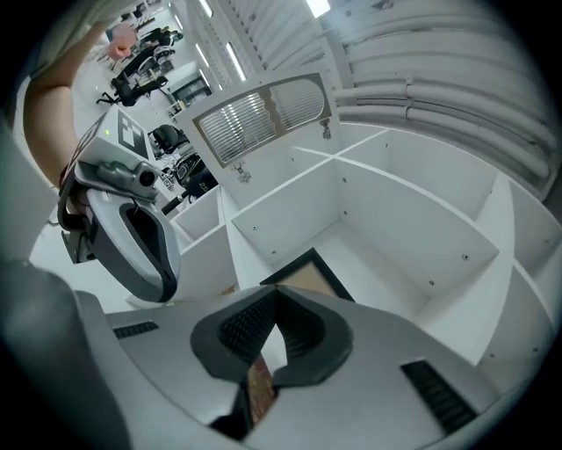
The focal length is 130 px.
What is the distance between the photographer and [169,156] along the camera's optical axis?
3.815ft

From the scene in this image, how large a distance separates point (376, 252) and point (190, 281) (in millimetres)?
572

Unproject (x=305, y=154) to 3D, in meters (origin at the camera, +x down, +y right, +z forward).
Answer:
(-0.239, 0.090, 0.437)

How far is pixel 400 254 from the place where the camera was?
26.6cm

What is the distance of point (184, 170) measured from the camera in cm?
118.9

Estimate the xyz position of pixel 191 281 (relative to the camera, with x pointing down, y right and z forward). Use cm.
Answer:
(18.4, -27.0, 34.5)

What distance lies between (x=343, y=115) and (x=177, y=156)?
2.00 metres

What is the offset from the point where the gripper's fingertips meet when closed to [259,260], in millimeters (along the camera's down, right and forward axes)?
(47, -45, 225)

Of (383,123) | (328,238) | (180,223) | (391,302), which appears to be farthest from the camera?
(383,123)

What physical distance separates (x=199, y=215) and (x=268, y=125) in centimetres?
46.7

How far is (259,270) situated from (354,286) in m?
0.26

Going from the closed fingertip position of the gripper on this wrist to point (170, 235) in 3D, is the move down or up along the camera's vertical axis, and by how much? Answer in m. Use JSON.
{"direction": "up", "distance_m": 0.038}

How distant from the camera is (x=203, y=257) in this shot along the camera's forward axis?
0.32 m

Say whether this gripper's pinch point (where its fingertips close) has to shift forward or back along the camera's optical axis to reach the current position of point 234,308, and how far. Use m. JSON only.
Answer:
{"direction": "back", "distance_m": 0.041}

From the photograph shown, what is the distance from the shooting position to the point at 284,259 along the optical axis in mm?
454

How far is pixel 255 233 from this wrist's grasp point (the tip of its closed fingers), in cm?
25.0

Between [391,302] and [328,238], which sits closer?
[391,302]

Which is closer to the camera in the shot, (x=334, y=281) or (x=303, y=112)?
(x=334, y=281)

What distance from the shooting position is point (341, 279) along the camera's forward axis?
345mm

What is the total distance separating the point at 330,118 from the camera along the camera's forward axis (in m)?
0.53

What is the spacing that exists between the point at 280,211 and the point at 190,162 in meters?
1.42

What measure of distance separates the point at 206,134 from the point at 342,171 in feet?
1.53

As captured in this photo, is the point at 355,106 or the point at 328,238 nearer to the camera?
the point at 328,238

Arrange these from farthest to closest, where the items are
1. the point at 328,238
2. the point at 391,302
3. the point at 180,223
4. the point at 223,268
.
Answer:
the point at 180,223, the point at 328,238, the point at 223,268, the point at 391,302

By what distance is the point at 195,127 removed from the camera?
36.0 centimetres

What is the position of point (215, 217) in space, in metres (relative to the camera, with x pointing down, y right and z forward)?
(-0.019, -0.281, 0.548)

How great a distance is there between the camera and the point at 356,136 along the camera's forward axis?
0.51m
